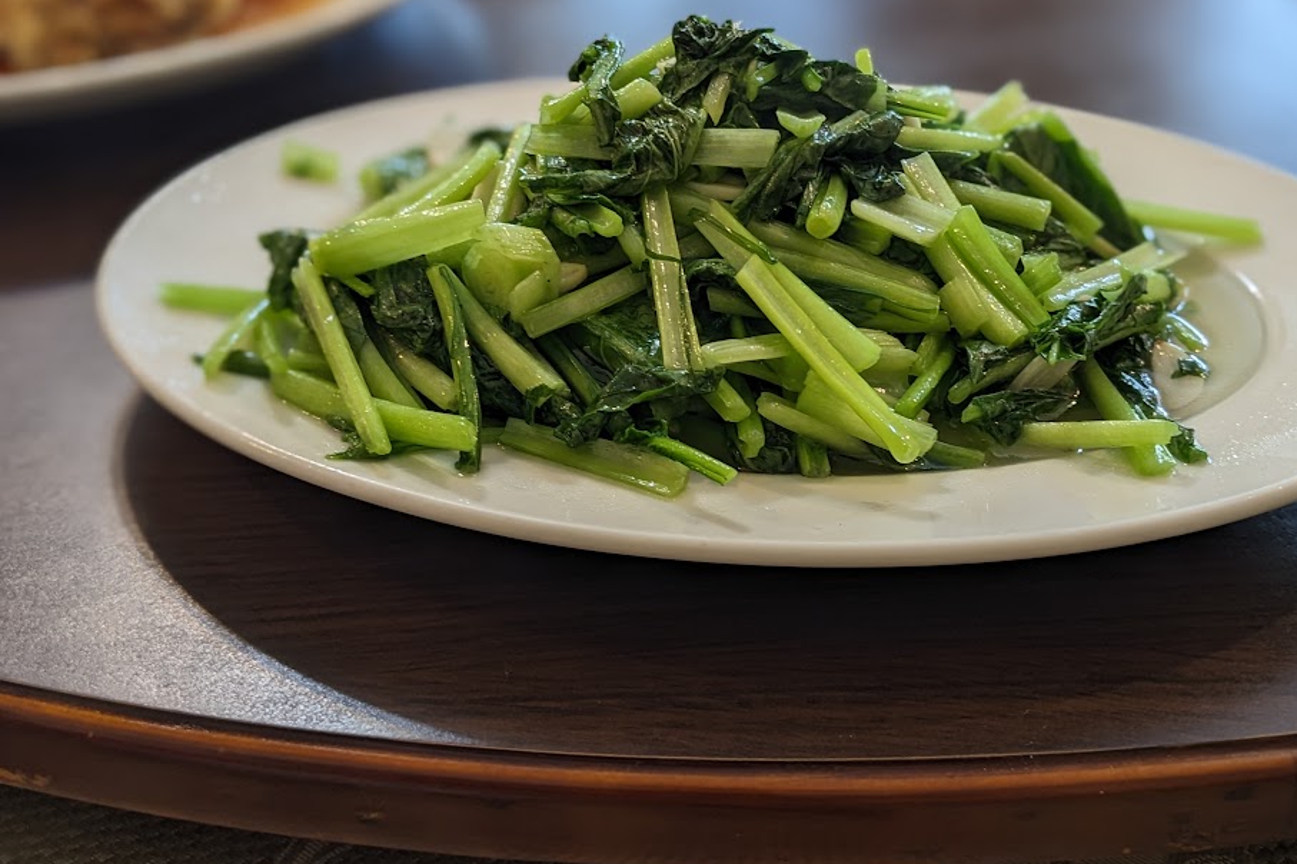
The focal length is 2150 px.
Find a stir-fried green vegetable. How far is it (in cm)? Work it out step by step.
Pixel: (735, 281)
Endpoints: (172, 288), (1256, 236)
Apparent size = sqrt((1256 - 172)**2 + (288 - 236)**2) = 1085 px
True size ~ 21.5 cm
Distance = focal length * true size / apparent size = 2150 * 21.5 / 1085 = 42.6 cm
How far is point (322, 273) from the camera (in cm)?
43.4
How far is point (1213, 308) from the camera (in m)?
0.448
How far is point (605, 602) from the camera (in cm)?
40.0
